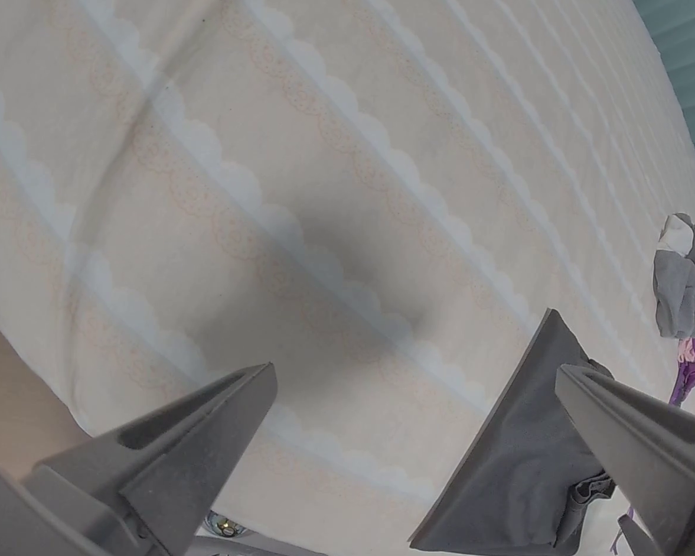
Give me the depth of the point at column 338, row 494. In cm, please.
about 17.0 centimeters
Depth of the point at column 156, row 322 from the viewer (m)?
about 0.134 meters
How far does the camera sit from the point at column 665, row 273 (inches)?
about 12.8 inches
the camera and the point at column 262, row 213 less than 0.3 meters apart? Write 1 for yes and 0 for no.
1
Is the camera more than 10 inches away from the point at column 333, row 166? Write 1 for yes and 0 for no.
0
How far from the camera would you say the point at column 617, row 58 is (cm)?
about 31.8 centimeters
